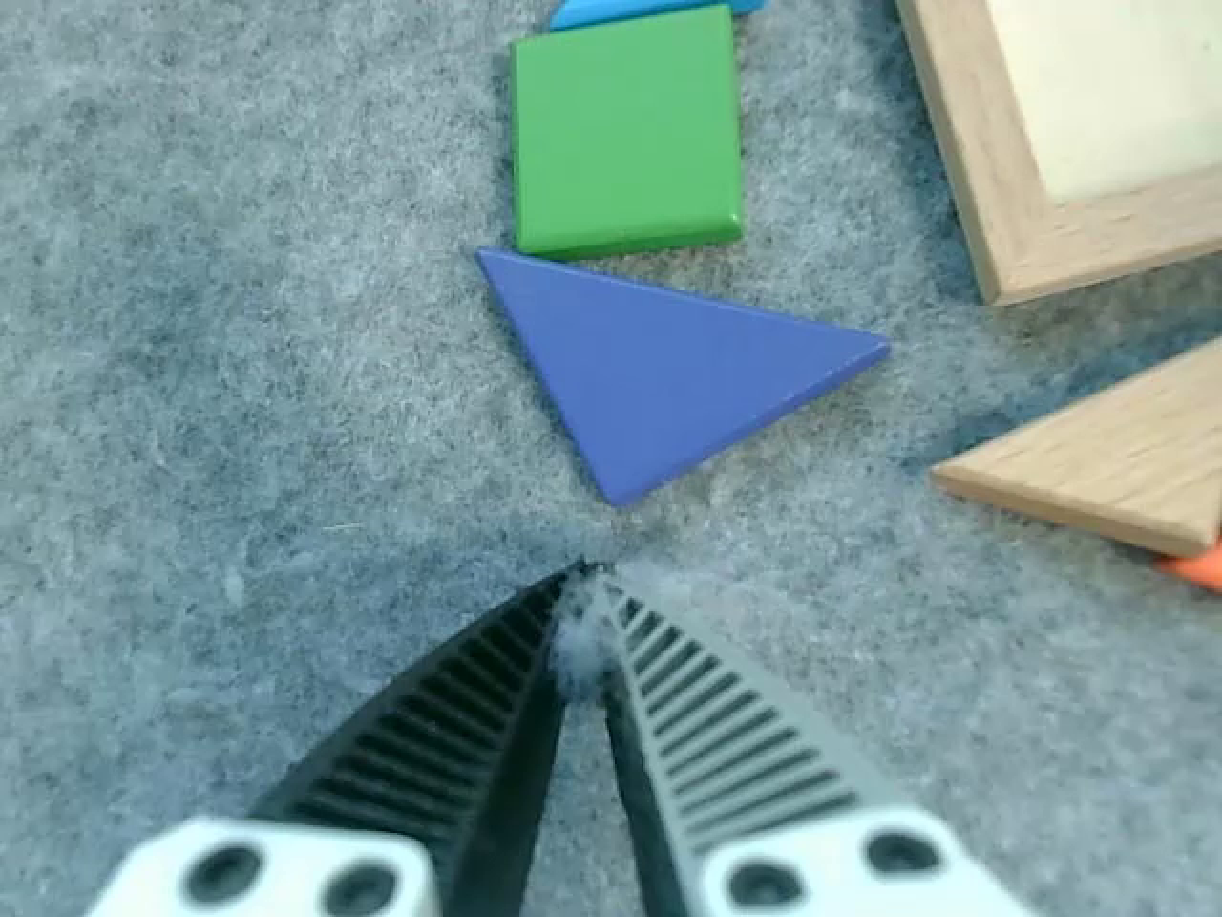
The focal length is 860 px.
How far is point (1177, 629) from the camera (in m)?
0.118
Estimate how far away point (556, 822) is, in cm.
13.2
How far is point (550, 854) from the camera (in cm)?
13.2
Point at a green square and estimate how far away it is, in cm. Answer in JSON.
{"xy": [629, 130], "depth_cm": 13.0}
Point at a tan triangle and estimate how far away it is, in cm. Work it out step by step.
Location: (1127, 461)
Edge pixels: (1075, 403), (1138, 545)
Size in pixels = sqrt((1138 - 1075)^2 + (545 - 403)^2) = 155 px
Physical size: about 2.0 cm
Distance from the camera = focal length * physical size / size in pixels = 860 * 2.0 / 155 = 11.1 cm
